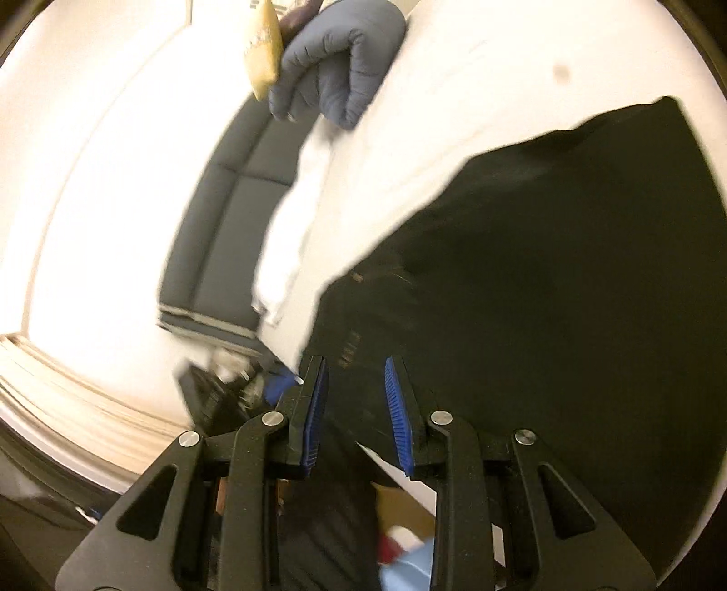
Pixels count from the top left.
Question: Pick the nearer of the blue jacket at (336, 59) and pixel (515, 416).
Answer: Pixel (515, 416)

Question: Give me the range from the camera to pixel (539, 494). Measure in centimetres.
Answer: 4.2 centimetres

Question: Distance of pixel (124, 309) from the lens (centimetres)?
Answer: 128.1 centimetres

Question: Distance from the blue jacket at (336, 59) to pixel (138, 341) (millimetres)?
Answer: 1779 millimetres

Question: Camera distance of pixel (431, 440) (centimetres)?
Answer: 7.3 centimetres

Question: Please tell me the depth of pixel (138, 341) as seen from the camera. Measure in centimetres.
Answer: 129.7 centimetres

